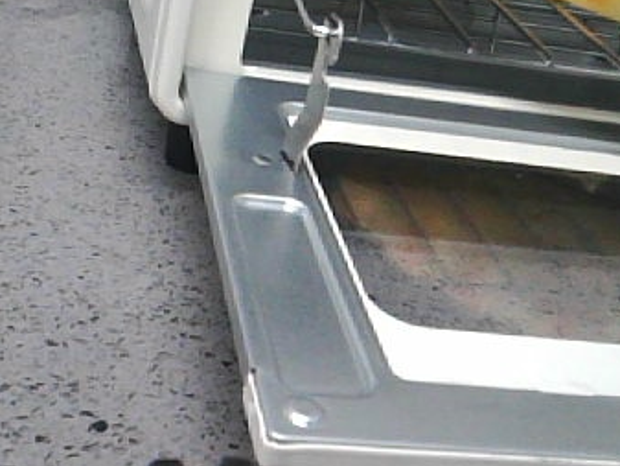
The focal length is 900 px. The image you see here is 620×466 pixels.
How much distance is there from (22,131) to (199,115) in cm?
9.0

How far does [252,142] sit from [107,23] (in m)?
0.219

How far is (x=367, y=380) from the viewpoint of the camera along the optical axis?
182 millimetres

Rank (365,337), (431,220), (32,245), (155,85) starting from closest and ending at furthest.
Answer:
(365,337)
(32,245)
(155,85)
(431,220)

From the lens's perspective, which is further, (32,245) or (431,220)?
(431,220)

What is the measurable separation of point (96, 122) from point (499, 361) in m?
0.199

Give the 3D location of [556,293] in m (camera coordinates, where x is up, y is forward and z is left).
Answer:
(-0.019, 0.299, -0.077)

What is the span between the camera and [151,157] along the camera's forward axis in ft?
1.059

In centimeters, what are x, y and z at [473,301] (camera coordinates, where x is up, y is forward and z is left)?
(-2.1, 28.4, -4.9)

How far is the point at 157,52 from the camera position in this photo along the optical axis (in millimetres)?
280

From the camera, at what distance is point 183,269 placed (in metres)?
0.263

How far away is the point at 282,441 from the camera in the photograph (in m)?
0.163

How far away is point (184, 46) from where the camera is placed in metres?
0.280

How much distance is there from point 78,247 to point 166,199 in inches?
1.77

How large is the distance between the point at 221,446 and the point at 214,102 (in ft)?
0.370

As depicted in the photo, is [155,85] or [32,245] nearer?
[32,245]

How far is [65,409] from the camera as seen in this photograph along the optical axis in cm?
20.2

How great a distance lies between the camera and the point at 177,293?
252 mm

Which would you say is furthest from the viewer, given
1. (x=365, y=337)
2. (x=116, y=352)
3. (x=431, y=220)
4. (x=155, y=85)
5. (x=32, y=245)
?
(x=431, y=220)

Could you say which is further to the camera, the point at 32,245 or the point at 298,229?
the point at 32,245

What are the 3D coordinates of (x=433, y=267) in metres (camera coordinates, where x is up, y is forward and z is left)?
(-0.011, 0.297, -0.039)

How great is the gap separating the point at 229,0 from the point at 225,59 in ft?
0.063

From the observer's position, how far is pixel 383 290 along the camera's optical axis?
27.9 cm
